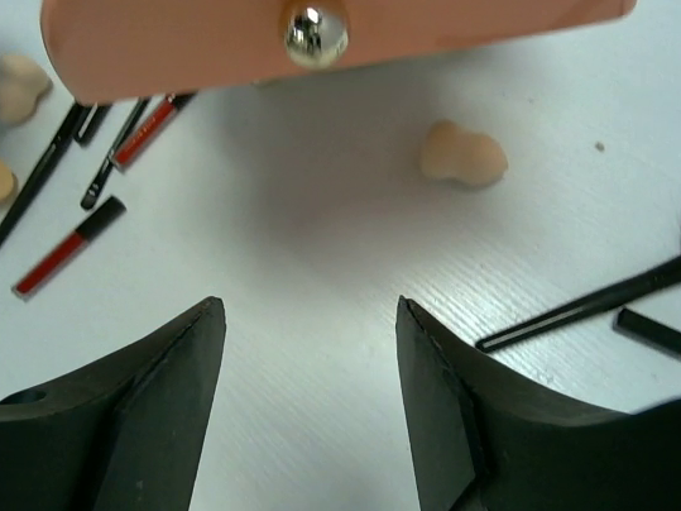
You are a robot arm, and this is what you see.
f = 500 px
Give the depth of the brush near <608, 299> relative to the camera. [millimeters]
Looks like 297 mm.
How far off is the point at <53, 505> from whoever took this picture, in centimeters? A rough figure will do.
Depth: 6 cm.
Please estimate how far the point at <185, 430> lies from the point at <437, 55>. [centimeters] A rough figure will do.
Straight line: 34 cm.
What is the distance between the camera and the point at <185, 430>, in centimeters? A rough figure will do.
The depth is 11 cm.
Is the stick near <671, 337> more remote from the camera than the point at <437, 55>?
Nope.
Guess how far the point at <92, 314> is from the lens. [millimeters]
The camera is 359 mm from the point at <92, 314>.
